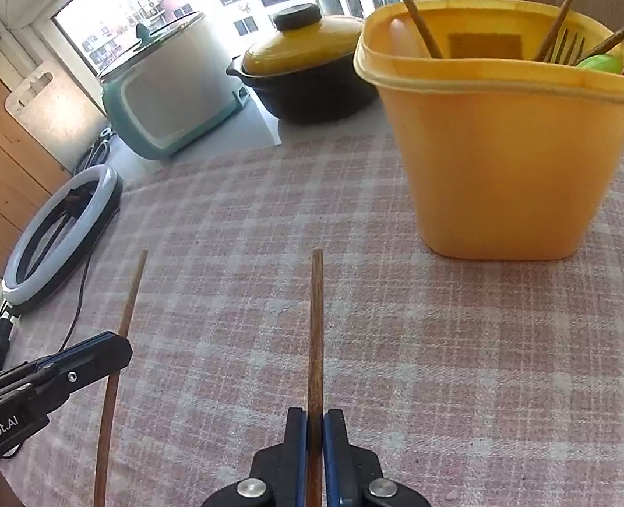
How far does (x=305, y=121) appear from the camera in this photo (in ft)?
1.241

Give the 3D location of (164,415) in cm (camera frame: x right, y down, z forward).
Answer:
(-10.8, 11.3, 22.4)

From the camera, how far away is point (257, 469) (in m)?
0.080

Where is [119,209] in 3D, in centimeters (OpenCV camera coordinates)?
(-24.9, -6.7, 41.9)

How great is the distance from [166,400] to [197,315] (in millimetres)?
70

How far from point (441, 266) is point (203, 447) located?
0.198 meters

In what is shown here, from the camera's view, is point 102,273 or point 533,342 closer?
point 533,342

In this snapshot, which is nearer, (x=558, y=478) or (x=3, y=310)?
(x=558, y=478)

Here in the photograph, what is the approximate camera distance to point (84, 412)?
0.816ft

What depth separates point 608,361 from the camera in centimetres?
15.2

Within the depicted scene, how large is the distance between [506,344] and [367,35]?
0.186 m

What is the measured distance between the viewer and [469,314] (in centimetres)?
20.1

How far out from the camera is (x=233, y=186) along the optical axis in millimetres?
352

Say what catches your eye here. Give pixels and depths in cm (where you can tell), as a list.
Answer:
- darker chopstick [316, 327]
- yellow plastic holder [504, 152]: 13.9 cm
- fork [565, 48]

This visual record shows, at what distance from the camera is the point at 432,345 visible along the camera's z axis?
0.197 m

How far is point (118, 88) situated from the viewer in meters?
0.346

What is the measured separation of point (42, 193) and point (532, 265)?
28.53 inches

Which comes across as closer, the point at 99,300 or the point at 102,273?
the point at 99,300
